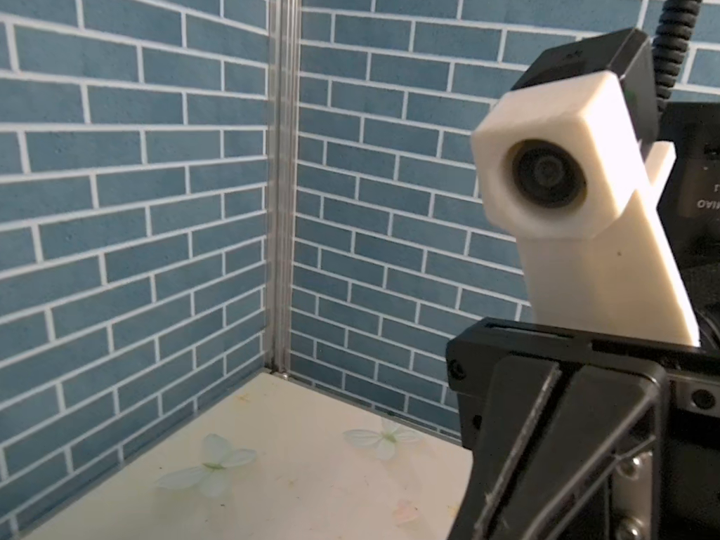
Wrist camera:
Prompt: How much is the distance from point x=221, y=150 to point x=10, y=531 in millimeters?
Response: 477 mm.

Prompt: I'm trying to tell which is farther from the camera, point x=10, y=531 or point x=336, y=178.
Response: Point x=336, y=178.

Prompt: Tell me whether point x=663, y=354 is closer to the camera than point x=216, y=326. Yes or no?
Response: Yes.

Prompt: For this image, determine the depth of point x=100, y=278. (Unit: millimeters)
Response: 576 mm.

Prompt: what's the real distance point x=663, y=354 to point x=100, y=278
(Unit: millimeters)
Response: 587 mm.

Prompt: Need depth of point x=221, y=150 from the camera. (Unit: millimeters)
Response: 694 mm.

